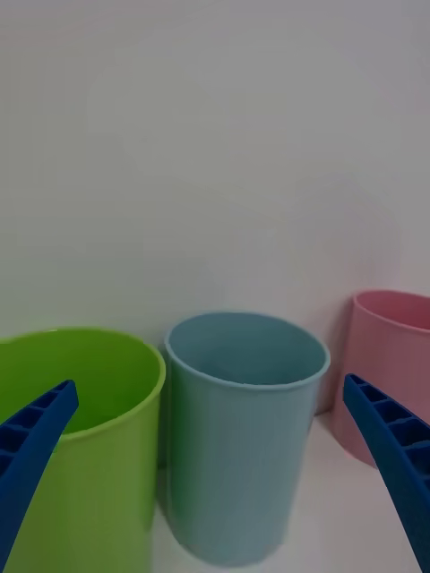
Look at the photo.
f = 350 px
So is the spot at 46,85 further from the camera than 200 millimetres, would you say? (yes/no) Yes
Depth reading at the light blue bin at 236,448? Roughly 312 millimetres.
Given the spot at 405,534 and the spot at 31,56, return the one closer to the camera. The spot at 31,56 is closer to the camera.
